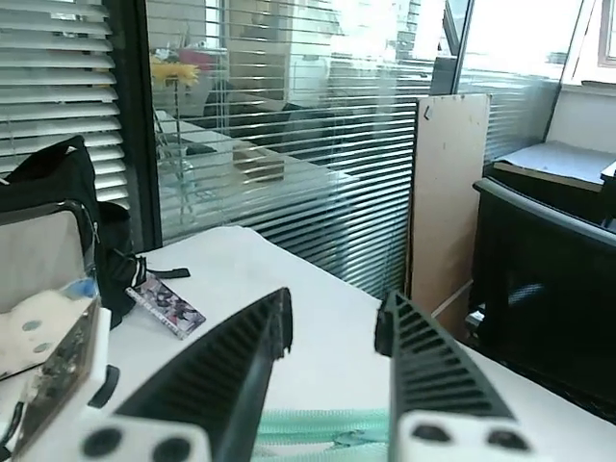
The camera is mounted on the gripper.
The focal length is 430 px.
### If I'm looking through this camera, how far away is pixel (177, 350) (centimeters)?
54.0 cm from the camera.

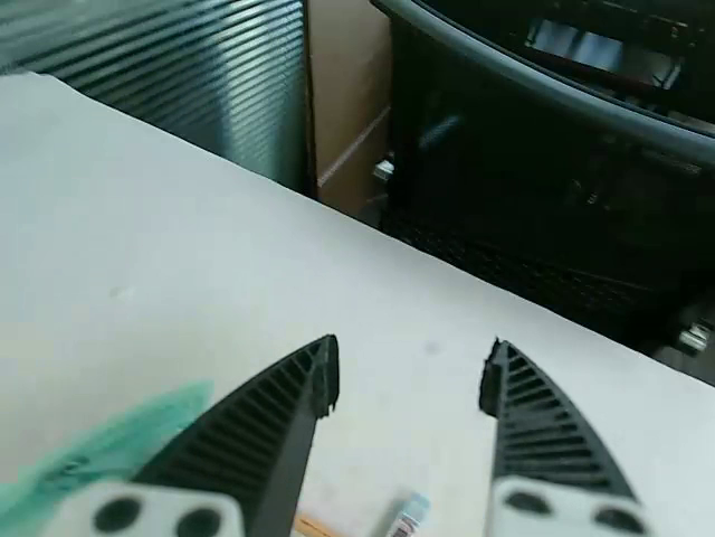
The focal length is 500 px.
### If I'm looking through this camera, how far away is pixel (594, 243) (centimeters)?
60.8 cm from the camera.

